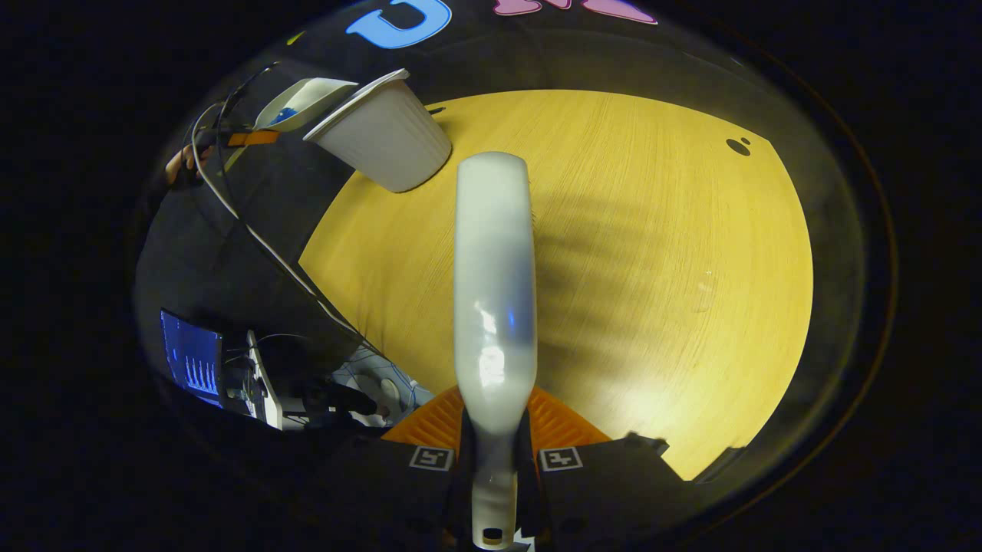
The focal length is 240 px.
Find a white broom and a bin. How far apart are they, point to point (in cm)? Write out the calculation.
White broom: at (495, 268), depth ≈ 9.9 cm
Bin: at (383, 133), depth ≈ 28.0 cm
Gap across the image ≈ 30.2 cm
Depth gap = 28.0 − 9.9 = 18.1 cm
Total distance = √(gap across the image² + depth gap²) = √(30.2² + 18.1²) = 35.2 cm
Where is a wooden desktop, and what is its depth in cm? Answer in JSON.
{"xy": [651, 254], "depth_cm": 23.6}
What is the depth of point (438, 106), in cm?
54.7
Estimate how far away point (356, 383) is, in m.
1.205
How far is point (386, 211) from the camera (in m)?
0.448
